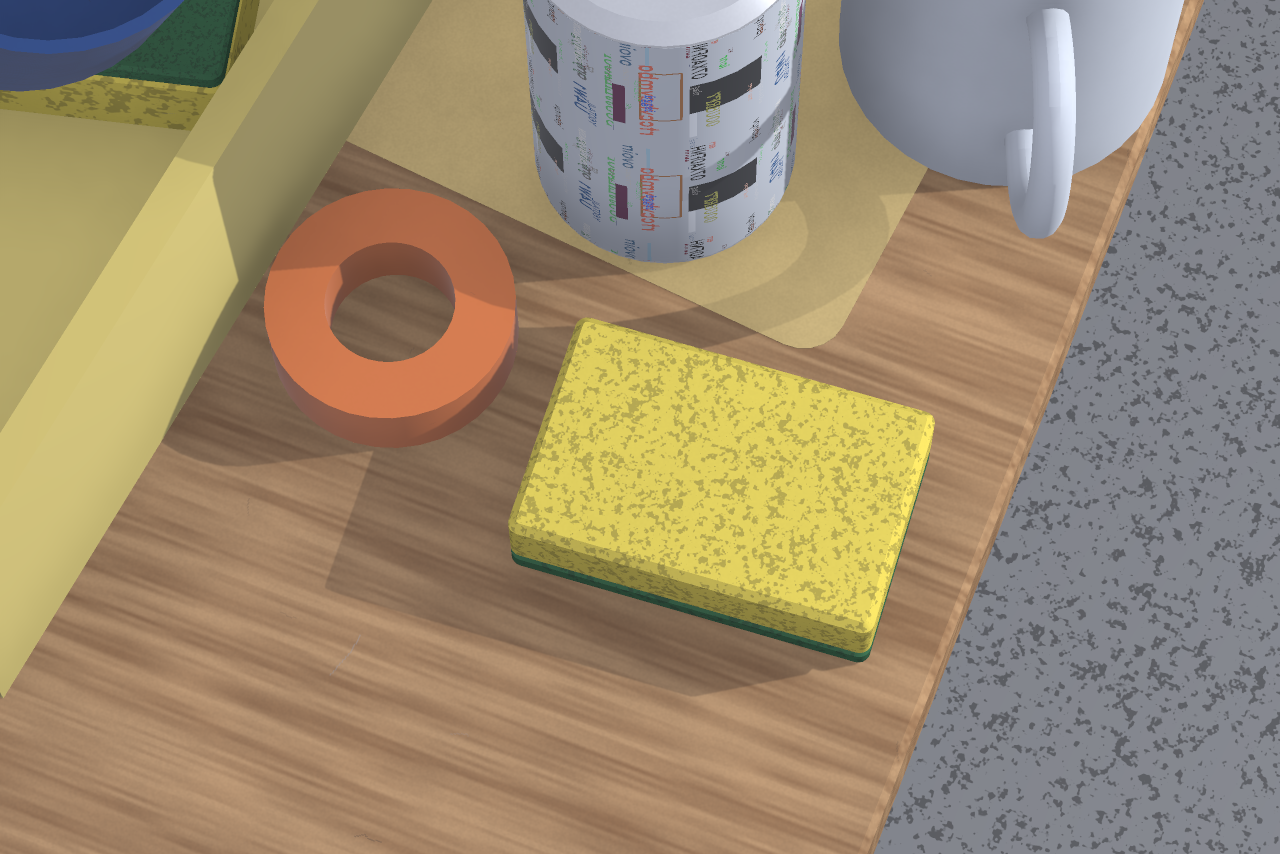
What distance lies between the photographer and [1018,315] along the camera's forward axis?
0.93 meters

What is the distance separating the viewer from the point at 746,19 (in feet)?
2.73

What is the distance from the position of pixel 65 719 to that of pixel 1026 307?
257 millimetres

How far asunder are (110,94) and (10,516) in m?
0.14

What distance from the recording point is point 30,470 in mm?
844

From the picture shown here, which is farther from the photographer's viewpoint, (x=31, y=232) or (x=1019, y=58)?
(x=31, y=232)

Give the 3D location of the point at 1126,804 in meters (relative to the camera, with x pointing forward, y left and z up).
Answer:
(1.739, -0.225, -0.175)

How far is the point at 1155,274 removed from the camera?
6.041 ft

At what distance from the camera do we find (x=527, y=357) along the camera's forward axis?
93.1 centimetres

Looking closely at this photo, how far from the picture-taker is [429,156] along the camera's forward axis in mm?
952

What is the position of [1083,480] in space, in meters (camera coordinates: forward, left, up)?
(1.800, -0.213, -0.026)

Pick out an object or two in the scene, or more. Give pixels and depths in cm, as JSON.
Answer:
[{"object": "sponge", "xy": [721, 489], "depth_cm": 89.1}]

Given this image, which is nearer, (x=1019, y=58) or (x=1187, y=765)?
(x=1019, y=58)

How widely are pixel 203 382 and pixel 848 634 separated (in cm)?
17.4

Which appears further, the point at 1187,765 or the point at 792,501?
the point at 1187,765

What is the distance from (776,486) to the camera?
2.923 ft

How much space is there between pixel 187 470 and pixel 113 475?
0.083 ft

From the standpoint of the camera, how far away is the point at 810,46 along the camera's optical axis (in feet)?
3.16
